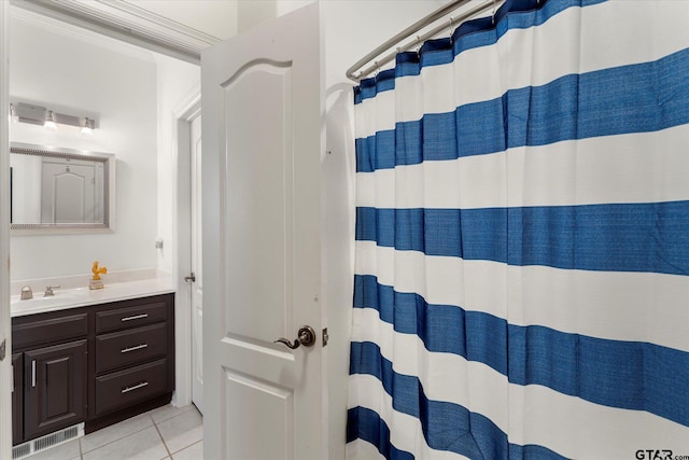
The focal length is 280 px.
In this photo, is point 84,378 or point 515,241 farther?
point 84,378

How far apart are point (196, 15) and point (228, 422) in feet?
5.96

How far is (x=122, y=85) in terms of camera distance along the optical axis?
2480mm

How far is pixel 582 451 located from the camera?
63 cm

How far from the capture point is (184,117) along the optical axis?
2.24 metres

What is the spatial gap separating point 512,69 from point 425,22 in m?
0.35

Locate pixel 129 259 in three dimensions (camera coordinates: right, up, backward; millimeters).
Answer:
(-1920, -260, -2508)

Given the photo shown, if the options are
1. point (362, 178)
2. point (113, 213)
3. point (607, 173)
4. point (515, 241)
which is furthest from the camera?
point (113, 213)

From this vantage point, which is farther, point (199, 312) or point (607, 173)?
point (199, 312)

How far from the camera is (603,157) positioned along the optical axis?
2.01 ft

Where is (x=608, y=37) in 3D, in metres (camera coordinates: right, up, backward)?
(0.57, 0.41, -0.60)

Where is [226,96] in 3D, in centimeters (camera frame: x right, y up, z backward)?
(-49, 56, -117)

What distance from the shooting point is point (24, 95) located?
204 centimetres

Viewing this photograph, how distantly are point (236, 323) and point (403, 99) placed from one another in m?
1.07

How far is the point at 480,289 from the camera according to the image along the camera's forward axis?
0.83 m

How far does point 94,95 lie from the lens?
2.34 metres

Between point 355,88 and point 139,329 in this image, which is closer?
point 355,88

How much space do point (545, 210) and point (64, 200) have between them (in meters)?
3.09

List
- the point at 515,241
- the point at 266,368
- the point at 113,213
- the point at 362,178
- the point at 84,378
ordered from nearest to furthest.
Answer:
1. the point at 515,241
2. the point at 266,368
3. the point at 362,178
4. the point at 84,378
5. the point at 113,213

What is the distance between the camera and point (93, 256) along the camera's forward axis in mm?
2318

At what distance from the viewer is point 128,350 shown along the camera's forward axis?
6.71 feet

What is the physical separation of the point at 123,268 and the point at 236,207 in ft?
6.83

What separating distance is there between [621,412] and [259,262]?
1.04m
